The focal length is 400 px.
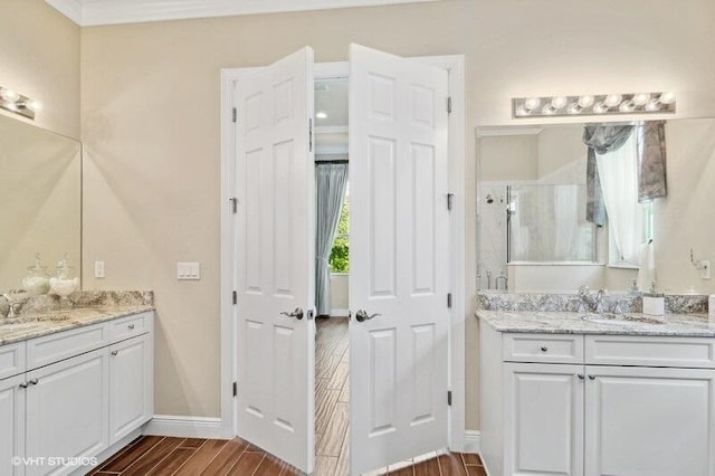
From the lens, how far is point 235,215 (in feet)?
8.85

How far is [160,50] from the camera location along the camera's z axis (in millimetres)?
2852

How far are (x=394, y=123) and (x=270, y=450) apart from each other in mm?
2123

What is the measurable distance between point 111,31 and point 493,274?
3188mm

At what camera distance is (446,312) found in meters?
2.53

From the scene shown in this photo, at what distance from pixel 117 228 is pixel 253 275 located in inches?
44.5

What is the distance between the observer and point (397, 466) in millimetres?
2404

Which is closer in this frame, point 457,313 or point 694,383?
point 694,383

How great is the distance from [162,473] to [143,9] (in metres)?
3.06

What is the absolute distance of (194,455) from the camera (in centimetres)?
254

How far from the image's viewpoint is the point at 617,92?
99.7 inches

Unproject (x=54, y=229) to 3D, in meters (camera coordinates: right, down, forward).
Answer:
(-2.04, -0.06, 2.69)

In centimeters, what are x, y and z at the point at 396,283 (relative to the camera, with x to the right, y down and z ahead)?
(23, 27, 236)

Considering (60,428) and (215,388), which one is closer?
(60,428)

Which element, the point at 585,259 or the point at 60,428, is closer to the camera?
the point at 60,428

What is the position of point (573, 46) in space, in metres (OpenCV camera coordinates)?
(1.38, -1.22, 2.55)

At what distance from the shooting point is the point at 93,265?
288 centimetres

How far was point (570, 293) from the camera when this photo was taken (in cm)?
252

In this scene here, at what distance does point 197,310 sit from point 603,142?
291cm

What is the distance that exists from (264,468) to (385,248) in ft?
4.88

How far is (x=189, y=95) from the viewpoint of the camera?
2.82 meters
